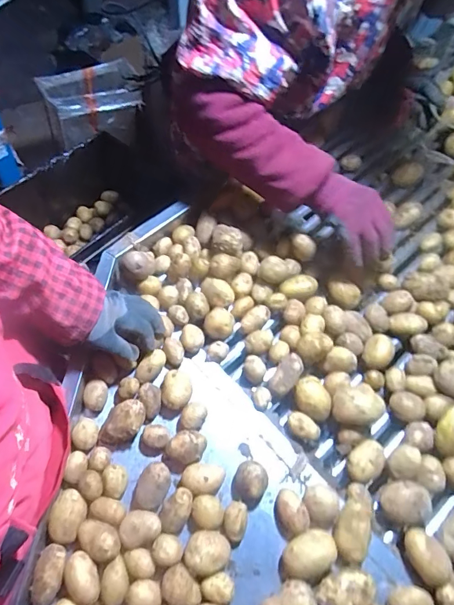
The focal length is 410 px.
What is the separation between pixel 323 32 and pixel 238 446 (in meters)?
0.606

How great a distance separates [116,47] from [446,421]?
256.4cm

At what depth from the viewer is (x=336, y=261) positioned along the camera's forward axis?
2.433 feet

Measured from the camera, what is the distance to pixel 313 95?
0.713m

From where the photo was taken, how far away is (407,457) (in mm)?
599

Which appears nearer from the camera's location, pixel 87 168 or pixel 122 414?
pixel 122 414

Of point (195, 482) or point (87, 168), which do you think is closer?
point (195, 482)

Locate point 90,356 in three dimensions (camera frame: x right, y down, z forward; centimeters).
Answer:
(-21.2, 8.0, 60.8)

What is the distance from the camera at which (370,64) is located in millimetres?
737

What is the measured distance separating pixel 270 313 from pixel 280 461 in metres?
0.223

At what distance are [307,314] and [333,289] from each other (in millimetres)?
72

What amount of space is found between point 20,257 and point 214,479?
377mm

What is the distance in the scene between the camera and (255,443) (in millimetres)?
616

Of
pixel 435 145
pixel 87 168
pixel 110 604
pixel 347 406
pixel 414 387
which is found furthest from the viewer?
pixel 87 168

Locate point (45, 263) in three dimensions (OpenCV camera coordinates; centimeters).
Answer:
(-22.7, -4.9, 48.2)

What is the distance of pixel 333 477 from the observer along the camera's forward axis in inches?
24.11

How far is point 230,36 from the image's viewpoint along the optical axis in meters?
0.565

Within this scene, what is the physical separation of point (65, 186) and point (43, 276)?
92.5cm

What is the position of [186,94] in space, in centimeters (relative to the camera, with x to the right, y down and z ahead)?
(-6.7, -32.6, 62.7)

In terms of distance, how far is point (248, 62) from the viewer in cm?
57.4

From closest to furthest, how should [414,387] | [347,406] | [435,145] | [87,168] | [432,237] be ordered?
[347,406] < [414,387] < [432,237] < [435,145] < [87,168]

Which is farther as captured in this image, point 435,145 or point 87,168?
point 87,168

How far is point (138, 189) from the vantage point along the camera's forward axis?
1217 mm
